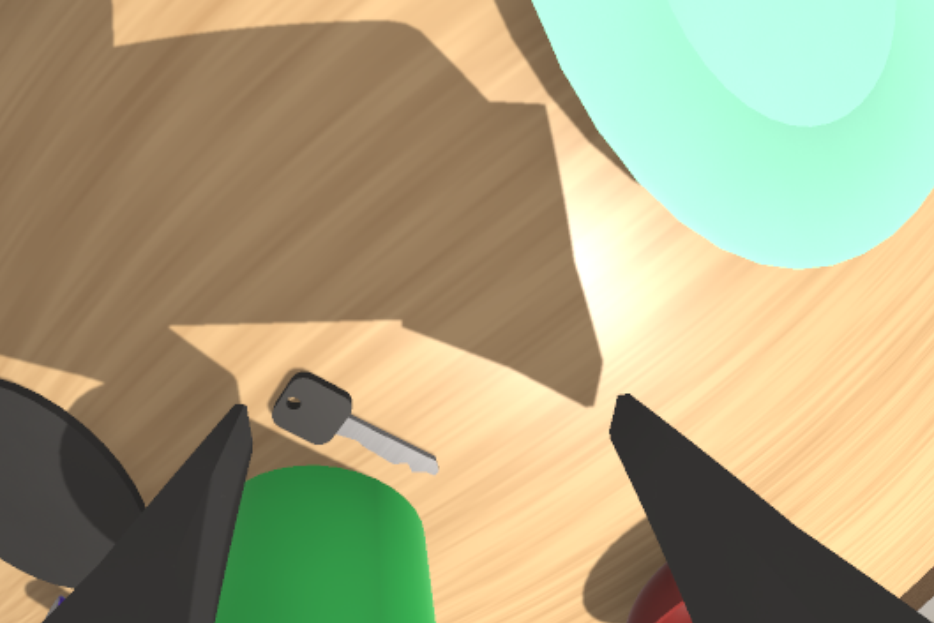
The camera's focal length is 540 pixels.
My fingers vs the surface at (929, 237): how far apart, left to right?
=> Right by 19.3 cm.
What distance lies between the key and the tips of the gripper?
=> Approx. 2.7 cm.
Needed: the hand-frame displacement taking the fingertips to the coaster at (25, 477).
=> Left by 13.7 cm; down by 2.9 cm; forward by 0.3 cm.
